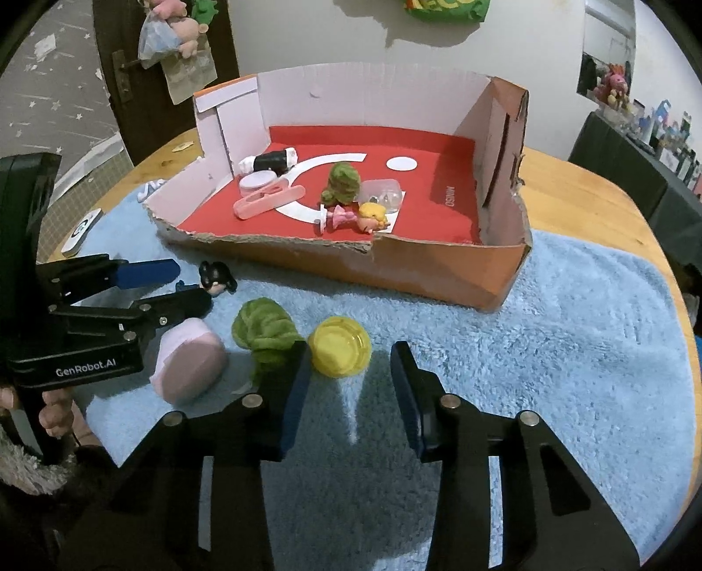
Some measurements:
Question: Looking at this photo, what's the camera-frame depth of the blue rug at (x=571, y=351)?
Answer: 120 millimetres or so.

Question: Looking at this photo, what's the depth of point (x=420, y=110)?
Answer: 245 millimetres or so.

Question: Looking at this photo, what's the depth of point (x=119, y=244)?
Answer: 230 millimetres or so.

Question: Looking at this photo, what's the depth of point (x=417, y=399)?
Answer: 79 millimetres or so.

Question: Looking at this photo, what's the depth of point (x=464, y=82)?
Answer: 202 millimetres or so.

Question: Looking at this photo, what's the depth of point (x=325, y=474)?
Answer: 102 millimetres or so.

